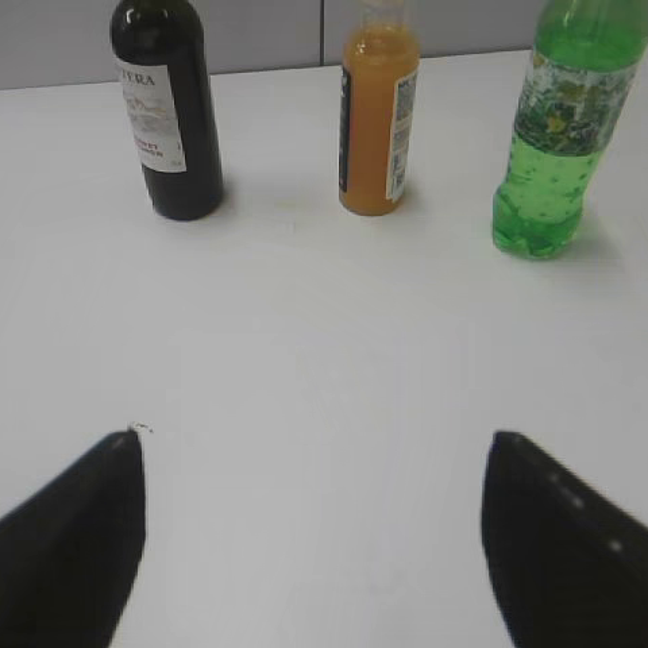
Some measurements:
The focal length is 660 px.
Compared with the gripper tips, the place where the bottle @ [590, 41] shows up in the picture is higher.
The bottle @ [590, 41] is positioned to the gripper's right.
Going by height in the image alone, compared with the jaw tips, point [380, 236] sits higher.
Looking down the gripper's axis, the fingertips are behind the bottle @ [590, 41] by 269 mm.
